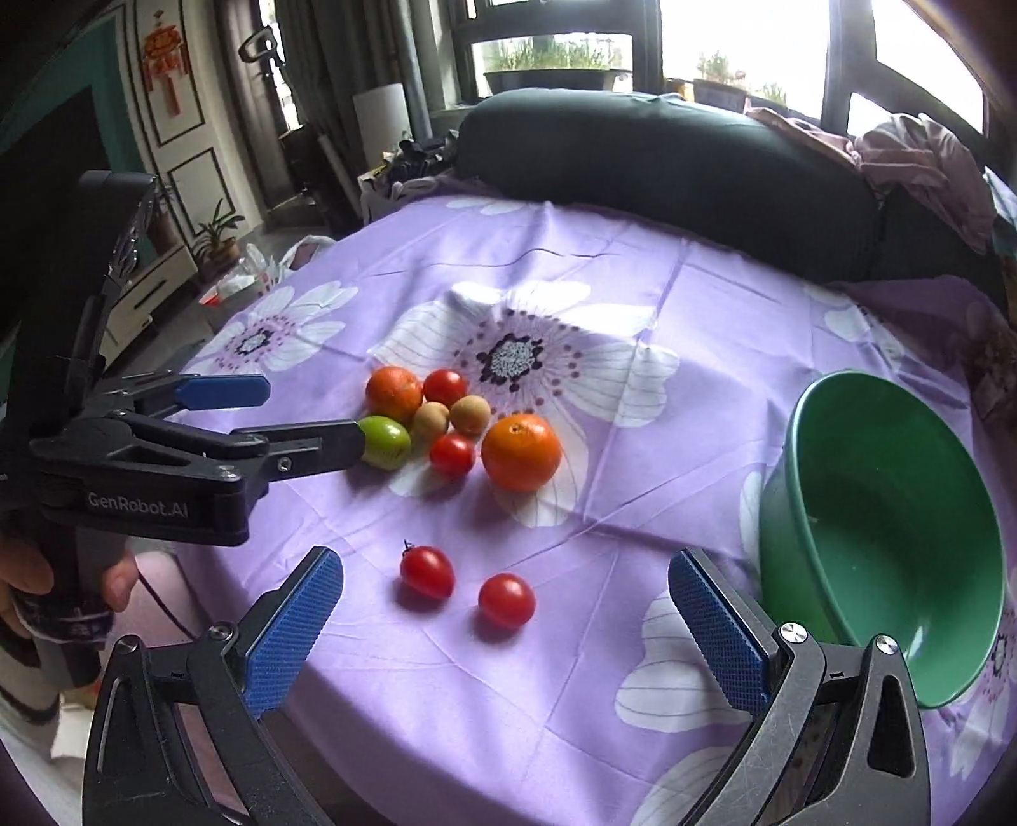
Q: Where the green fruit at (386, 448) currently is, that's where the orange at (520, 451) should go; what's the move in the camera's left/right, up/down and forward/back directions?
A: 8.2 centimetres left, 0.0 centimetres up, 2.8 centimetres forward
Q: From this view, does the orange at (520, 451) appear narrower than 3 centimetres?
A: no
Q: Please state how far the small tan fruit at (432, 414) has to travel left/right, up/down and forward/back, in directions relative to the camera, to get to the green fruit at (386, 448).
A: 2.6 centimetres left, 2.2 centimetres down, 1.9 centimetres back
